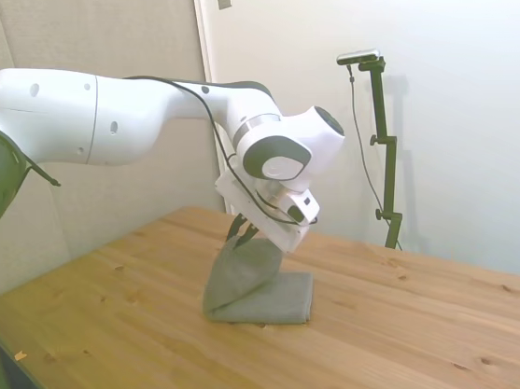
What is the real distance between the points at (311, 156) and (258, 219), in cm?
18.4
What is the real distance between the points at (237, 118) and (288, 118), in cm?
7.9
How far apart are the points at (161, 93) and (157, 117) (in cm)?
4.7
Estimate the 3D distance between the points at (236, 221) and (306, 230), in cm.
14.6
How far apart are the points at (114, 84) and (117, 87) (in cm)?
0.5
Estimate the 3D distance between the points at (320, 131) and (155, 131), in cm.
25.2
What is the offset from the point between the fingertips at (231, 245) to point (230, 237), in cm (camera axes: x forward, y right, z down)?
-2.0, -0.1, -2.2
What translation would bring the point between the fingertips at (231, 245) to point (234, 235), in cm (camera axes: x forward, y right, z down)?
-2.7, 0.8, -2.7
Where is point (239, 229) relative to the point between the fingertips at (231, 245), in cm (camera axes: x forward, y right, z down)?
-3.8, 1.8, -4.2
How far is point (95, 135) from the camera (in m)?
0.412
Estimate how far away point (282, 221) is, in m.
0.675
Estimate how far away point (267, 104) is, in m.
0.578
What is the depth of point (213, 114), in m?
0.604
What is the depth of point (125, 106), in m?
0.416
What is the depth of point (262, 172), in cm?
54.7
